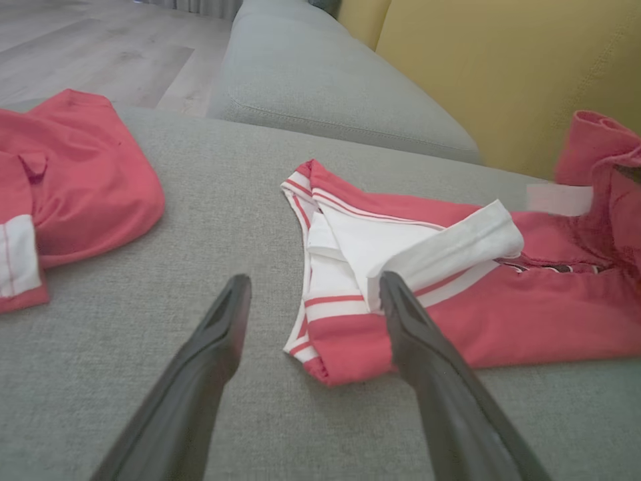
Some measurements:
Comparing how far point (x=577, y=248) and point (x=161, y=221) are from the camera, the farther is point (x=577, y=248).
Comparing how far point (x=104, y=116) and point (x=415, y=447) are from the camera, the farther is point (x=104, y=116).
Comparing how far point (x=485, y=146) and point (x=165, y=17) are from the camera, the farther is point (x=165, y=17).
The range from the camera to point (x=145, y=220) is 0.199 m.
The straight-line distance between point (x=415, y=447) and point (x=161, y=221) is 0.203 m.
